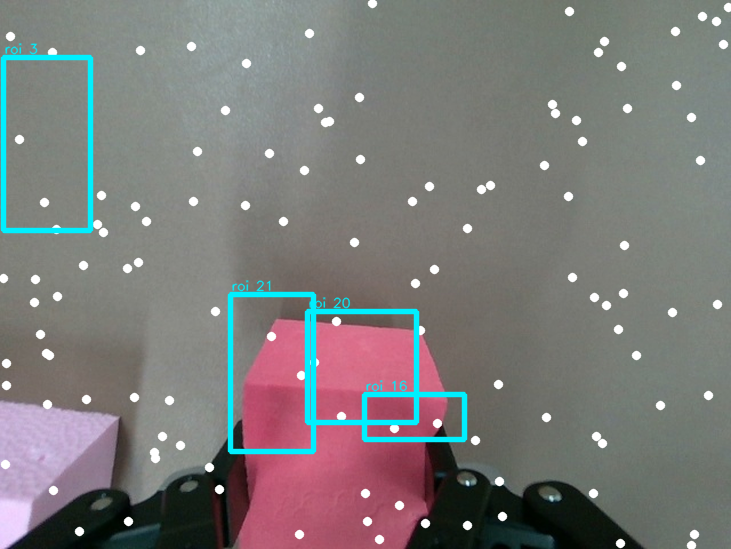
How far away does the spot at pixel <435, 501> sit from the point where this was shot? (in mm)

104 mm

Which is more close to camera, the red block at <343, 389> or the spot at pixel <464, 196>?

the red block at <343, 389>

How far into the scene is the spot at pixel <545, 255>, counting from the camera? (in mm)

200 mm

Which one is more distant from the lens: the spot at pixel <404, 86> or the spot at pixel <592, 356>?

the spot at pixel <592, 356>

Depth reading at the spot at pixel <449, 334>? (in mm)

200 mm

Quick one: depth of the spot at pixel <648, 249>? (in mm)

204 mm

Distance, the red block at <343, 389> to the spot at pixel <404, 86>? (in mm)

125 mm

